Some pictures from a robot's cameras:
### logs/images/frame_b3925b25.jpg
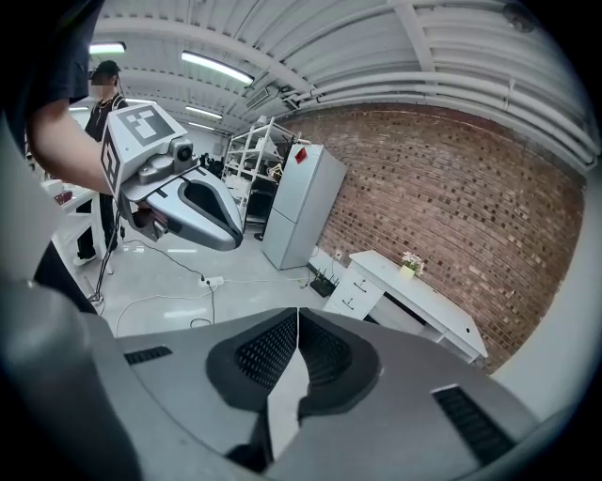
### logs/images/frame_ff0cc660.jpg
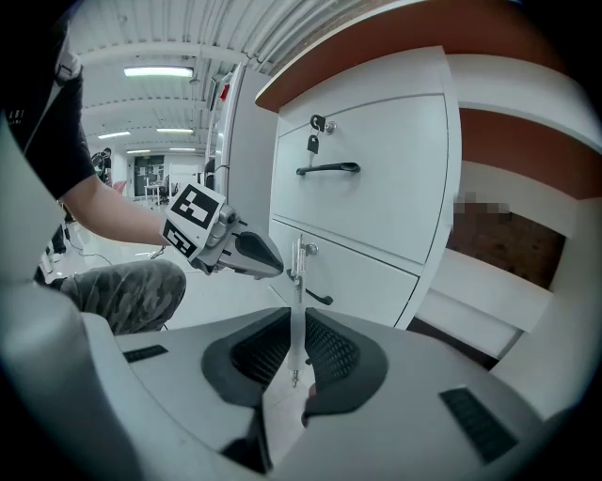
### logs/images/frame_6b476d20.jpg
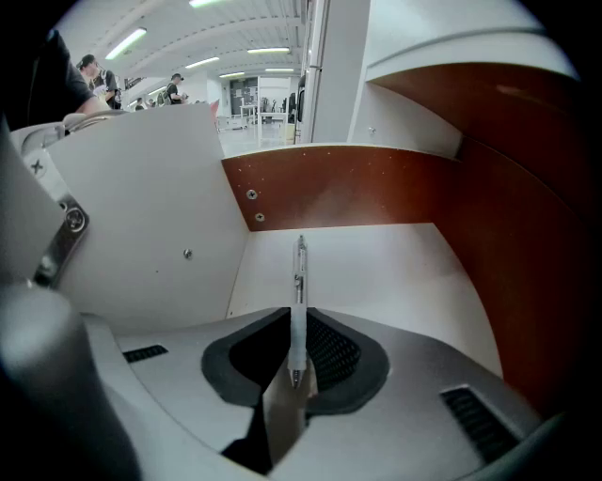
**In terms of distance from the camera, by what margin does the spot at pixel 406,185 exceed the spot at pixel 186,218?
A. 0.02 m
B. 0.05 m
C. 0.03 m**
B. 0.05 m

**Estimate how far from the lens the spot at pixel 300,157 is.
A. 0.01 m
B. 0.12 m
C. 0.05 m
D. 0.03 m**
B. 0.12 m

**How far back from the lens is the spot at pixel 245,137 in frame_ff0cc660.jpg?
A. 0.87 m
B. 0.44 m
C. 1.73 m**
A. 0.87 m

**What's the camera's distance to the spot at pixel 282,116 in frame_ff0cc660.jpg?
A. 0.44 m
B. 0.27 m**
B. 0.27 m

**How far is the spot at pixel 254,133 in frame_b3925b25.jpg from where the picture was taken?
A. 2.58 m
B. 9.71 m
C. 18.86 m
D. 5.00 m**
A. 2.58 m

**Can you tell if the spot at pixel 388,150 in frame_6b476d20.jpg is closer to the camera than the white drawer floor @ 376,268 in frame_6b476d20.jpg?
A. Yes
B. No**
A. Yes

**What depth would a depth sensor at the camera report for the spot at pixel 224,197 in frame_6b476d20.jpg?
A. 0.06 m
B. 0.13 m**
B. 0.13 m

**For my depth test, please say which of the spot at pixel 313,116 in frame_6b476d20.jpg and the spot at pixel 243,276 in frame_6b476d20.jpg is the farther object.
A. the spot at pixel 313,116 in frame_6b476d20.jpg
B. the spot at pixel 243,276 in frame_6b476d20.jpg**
A. the spot at pixel 313,116 in frame_6b476d20.jpg

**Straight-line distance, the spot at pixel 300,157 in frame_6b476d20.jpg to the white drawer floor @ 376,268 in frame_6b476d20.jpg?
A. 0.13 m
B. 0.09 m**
A. 0.13 m

